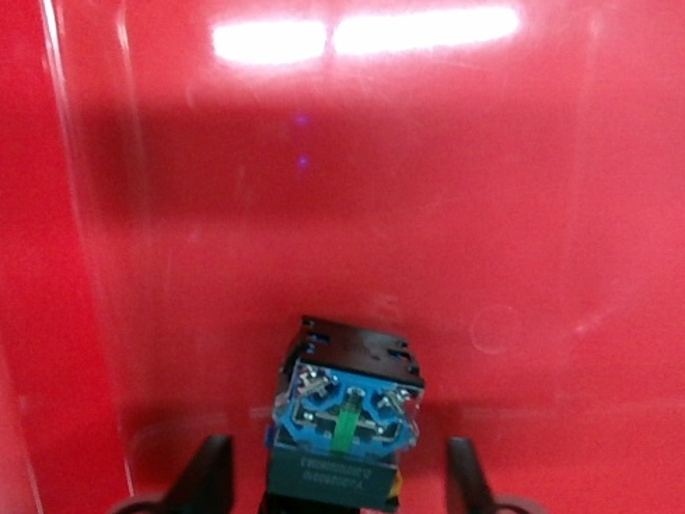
1. Who is nearer to the camera, the point at column 290, row 433 or the point at column 101, row 432? Tell me briefly.
That's the point at column 290, row 433.
2. Could you check if the point at column 2, row 191 is closer to the camera than 10 inches?
yes
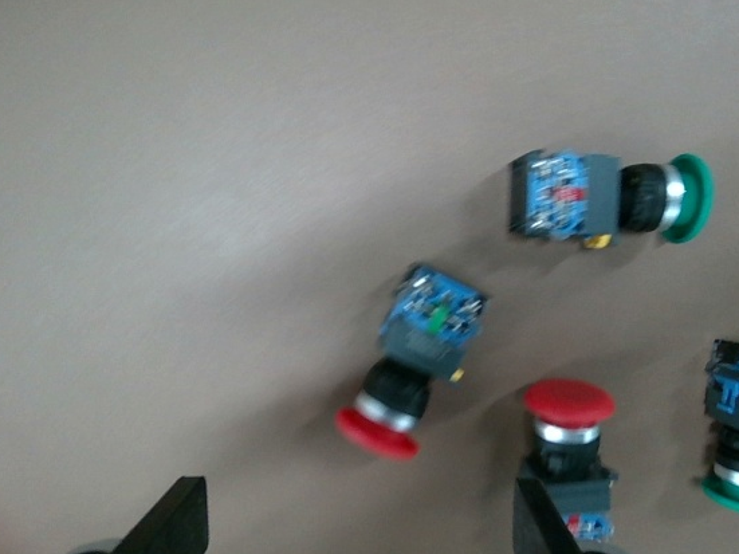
3. Could you check if the point at column 498, row 234 is closer to the camera than 5 inches?
no
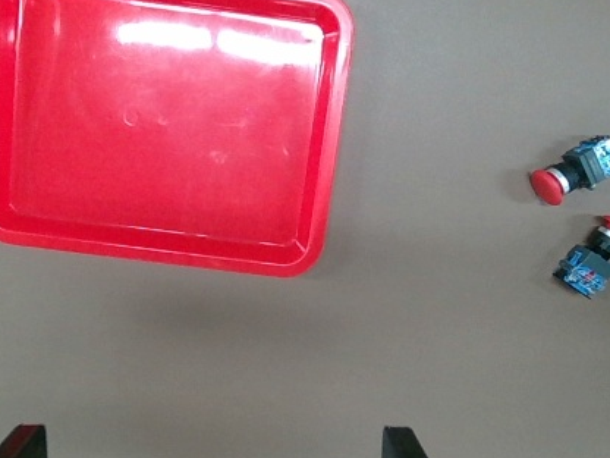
4. Could you check if the point at column 547, row 405 is closer to the camera than 19 inches?
no
